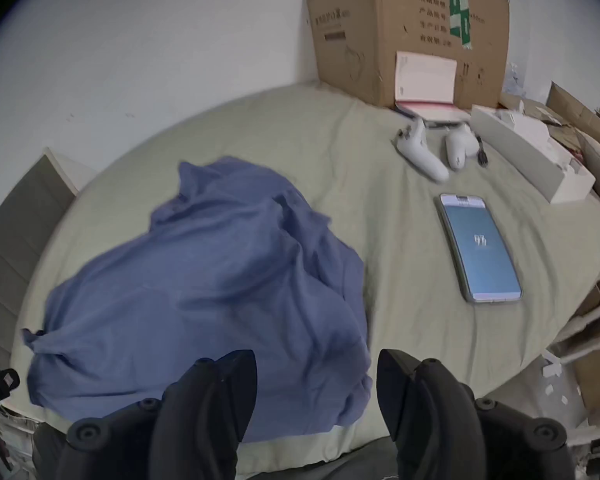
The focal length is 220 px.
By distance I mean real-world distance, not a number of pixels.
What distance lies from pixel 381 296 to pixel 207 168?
1.126 ft

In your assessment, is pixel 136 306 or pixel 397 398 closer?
pixel 397 398

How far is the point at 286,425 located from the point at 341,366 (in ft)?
0.203

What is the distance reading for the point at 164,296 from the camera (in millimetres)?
216

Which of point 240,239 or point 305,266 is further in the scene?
point 240,239

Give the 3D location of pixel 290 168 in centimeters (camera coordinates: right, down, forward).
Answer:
(-1.6, -11.3, 33.7)

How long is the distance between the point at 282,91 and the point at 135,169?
0.613m

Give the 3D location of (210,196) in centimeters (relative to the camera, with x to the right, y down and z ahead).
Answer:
(-12.4, -6.2, 29.0)

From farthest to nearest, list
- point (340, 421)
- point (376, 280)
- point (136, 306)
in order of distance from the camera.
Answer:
point (136, 306)
point (376, 280)
point (340, 421)

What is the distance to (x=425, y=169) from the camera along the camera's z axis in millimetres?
285

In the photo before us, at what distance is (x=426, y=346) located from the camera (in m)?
0.145

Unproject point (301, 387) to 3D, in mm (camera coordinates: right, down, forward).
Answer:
(0, 108, 138)

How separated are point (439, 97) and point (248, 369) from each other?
0.755 metres

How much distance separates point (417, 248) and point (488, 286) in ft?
0.281

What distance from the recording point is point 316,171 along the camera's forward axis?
1.049ft

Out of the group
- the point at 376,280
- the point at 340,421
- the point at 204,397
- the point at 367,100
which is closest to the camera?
the point at 204,397

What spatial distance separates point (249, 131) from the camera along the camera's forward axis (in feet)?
1.611

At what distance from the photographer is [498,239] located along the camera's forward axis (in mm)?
188

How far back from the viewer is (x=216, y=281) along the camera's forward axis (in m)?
0.212

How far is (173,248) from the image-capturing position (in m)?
0.258

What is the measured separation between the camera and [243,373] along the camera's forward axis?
0.091m

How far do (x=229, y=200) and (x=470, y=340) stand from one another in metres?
0.310

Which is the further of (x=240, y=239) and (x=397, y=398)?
(x=240, y=239)
